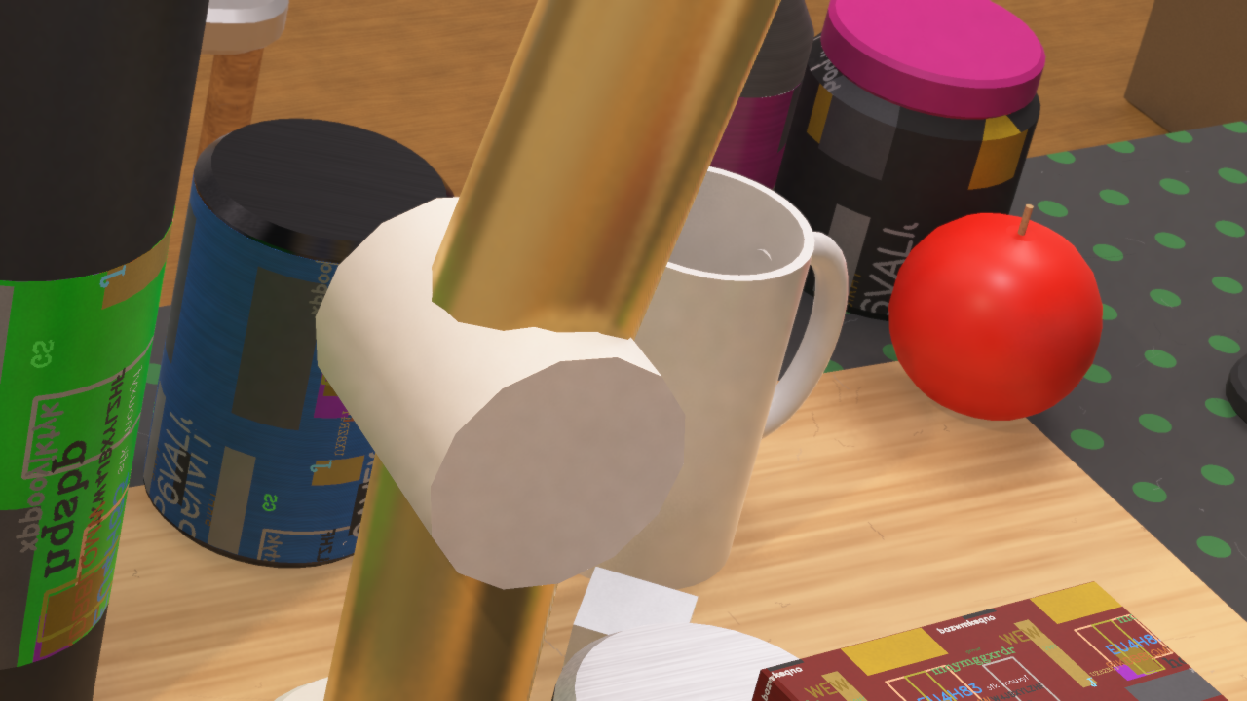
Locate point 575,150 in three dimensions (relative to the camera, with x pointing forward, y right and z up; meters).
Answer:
(0.788, -0.011, 0.044)

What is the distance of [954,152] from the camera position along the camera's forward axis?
117.5 centimetres

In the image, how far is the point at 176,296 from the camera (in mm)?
999

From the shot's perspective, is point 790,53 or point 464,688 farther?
point 790,53

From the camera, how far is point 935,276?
1.141 meters

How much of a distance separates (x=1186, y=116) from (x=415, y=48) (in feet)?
2.312

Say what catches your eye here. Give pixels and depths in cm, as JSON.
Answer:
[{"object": "jar", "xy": [908, 129], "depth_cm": 117.1}]

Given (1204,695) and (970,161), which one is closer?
(1204,695)

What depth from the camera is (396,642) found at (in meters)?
0.854

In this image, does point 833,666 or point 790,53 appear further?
point 790,53

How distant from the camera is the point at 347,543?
3.348 feet

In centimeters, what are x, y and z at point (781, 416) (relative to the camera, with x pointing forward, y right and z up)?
(108.8, 4.8, -2.0)

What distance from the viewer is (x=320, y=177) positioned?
99.0 cm

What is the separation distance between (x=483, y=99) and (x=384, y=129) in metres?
0.118

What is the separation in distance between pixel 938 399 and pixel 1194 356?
128mm

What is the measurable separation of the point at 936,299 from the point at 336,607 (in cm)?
23.8

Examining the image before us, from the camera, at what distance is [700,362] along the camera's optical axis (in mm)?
1007

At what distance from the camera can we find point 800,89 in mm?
1167
